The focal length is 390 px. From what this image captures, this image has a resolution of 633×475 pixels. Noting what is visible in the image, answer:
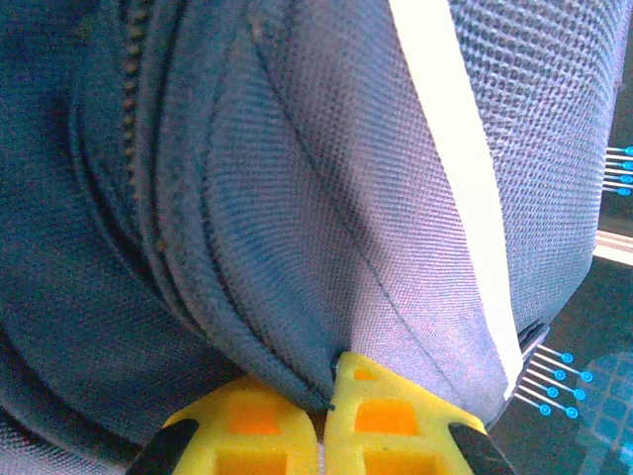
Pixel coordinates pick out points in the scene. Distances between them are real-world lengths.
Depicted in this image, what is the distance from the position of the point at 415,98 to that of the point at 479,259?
0.175 feet

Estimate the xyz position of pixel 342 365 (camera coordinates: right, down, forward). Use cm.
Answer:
(0.6, 2.8, 8.2)

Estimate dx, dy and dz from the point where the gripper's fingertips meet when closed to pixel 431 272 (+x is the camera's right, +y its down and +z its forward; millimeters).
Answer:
(28, -25, 5)

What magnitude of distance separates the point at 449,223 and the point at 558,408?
0.824 metres

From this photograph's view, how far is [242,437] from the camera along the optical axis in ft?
0.191

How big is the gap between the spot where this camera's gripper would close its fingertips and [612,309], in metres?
0.882

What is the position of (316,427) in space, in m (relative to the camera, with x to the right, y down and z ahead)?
(0.000, 0.032, 0.064)

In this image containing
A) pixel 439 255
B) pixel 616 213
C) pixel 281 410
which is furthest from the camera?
pixel 616 213

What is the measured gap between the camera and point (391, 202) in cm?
8.0

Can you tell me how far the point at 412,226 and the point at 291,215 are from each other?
0.030 meters

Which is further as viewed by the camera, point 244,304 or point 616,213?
point 616,213

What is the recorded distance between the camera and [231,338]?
6.6 cm

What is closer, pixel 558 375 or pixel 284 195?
pixel 284 195

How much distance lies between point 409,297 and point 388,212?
28mm

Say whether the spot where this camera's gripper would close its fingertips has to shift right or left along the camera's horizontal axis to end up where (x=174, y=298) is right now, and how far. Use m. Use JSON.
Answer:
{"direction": "left", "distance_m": 0.025}

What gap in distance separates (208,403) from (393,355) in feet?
0.180

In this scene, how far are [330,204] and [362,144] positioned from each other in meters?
0.013

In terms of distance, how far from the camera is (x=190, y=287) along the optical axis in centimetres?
6.2

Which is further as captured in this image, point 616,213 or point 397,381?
point 616,213

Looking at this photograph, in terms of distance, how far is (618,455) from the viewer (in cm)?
65.2

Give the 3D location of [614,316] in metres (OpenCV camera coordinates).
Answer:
(0.581, 0.154, 0.742)

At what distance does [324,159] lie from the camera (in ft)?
0.231

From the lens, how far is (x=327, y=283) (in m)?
0.083

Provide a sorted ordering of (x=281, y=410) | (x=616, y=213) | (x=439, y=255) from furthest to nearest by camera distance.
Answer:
(x=616, y=213) > (x=439, y=255) > (x=281, y=410)

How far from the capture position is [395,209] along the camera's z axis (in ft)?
0.268

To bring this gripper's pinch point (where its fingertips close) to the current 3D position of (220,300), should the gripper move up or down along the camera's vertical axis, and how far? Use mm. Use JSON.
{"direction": "up", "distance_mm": 24}

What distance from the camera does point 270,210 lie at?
69 mm
